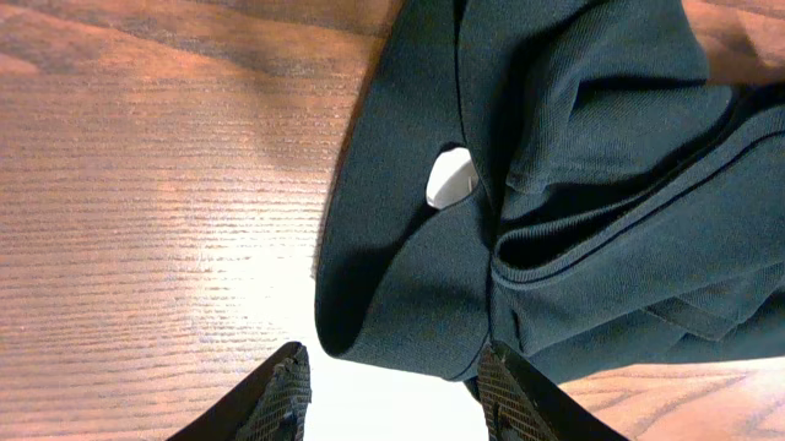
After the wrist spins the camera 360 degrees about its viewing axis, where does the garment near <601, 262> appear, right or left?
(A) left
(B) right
B
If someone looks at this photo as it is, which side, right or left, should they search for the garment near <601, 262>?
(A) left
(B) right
B
